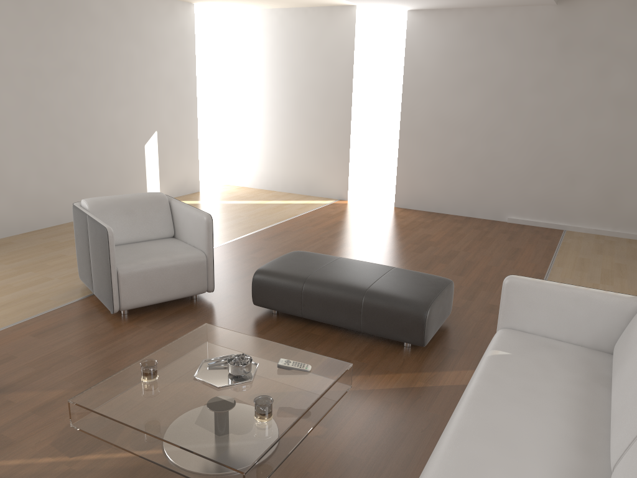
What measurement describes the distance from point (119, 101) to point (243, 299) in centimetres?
368

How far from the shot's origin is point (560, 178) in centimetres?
650

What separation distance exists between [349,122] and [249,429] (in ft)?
19.6

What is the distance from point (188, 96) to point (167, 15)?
42.3 inches

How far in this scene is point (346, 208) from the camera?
740cm

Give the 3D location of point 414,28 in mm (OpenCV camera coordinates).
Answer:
(1201, -2624, 6894)

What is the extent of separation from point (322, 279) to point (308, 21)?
16.5 ft

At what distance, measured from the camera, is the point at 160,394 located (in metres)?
2.37

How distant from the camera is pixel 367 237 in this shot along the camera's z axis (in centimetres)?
601

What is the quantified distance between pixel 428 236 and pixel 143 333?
3.54 meters

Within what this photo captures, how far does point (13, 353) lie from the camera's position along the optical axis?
3.29 meters

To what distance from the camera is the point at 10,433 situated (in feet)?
8.39

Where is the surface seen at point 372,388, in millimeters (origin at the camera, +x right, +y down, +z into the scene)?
(299, 819, 3033)

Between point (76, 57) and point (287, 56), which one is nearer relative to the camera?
point (76, 57)

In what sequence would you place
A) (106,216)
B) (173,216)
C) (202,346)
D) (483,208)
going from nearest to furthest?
1. (202,346)
2. (106,216)
3. (173,216)
4. (483,208)

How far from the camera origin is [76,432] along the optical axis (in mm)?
2576

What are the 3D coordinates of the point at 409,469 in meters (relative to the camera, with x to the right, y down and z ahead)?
(0.40, 1.00, 2.40)

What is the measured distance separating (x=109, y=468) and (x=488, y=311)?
2.82 metres

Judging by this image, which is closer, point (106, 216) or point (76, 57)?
point (106, 216)

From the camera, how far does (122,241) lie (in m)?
4.21

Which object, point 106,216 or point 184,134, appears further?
point 184,134

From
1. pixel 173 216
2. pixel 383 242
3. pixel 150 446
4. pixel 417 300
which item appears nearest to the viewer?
pixel 150 446

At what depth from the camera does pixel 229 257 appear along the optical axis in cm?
518
